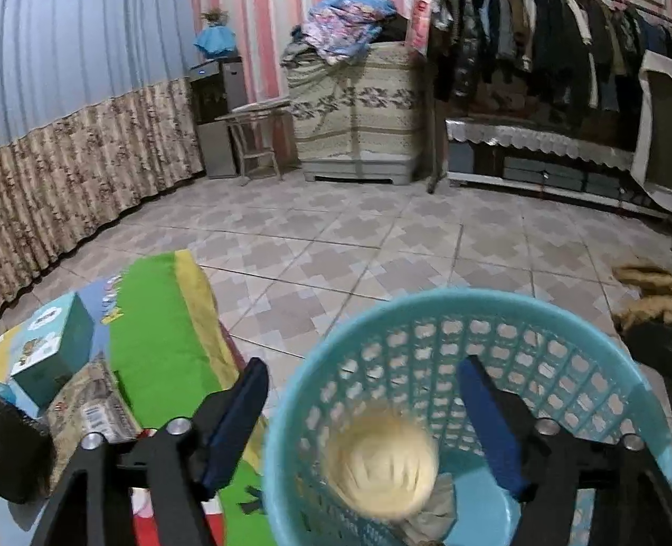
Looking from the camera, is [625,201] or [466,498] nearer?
[466,498]

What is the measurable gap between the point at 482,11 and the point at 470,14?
0.073 meters

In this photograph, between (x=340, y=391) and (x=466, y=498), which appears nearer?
(x=340, y=391)

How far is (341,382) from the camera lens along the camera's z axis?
0.718 ft

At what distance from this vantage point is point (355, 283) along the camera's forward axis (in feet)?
3.692

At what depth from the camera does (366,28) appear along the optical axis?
57.86 inches

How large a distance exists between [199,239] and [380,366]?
5.160ft

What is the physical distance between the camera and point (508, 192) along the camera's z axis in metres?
1.703

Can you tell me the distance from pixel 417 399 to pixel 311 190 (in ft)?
6.045

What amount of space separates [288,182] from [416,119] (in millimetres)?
955

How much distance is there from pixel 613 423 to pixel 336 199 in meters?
1.744

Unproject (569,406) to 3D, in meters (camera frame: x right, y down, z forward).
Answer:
(0.189, 0.110, 0.201)

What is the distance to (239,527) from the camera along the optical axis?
0.416 feet

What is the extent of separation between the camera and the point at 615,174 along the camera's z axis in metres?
1.309

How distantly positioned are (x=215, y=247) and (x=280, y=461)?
1475 mm

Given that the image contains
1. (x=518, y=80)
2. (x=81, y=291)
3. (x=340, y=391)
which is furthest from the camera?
(x=518, y=80)

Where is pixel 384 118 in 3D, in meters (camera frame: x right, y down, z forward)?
(0.262, -0.880, 1.691)

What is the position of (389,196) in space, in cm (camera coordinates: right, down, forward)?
(29.6, -43.0, 177.2)

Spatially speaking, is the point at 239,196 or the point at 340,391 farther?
the point at 239,196

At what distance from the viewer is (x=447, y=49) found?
149.8 cm

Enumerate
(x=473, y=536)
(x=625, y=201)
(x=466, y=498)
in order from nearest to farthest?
(x=473, y=536) → (x=466, y=498) → (x=625, y=201)

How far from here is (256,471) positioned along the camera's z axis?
0.159 m

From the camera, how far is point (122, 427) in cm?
16.6
